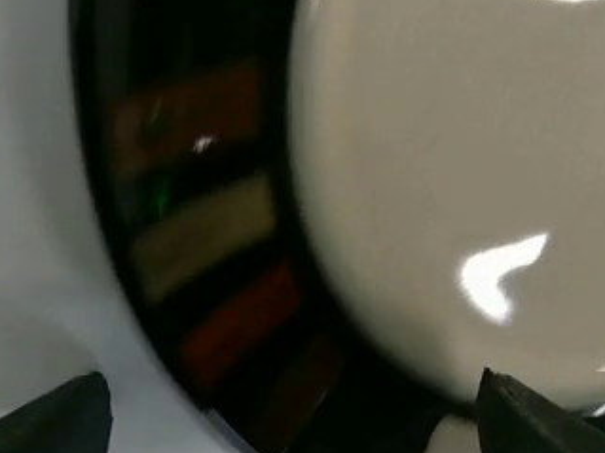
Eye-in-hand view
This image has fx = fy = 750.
Camera distance of the surface at <361, 298>?
Answer: 14.4 centimetres
Which has the lower depth value, the surface at <545, 169> or the surface at <336, 76>?
Answer: The surface at <336, 76>
At what distance from the camera does the surface at <372, 211> appear?
Answer: 13.8 centimetres
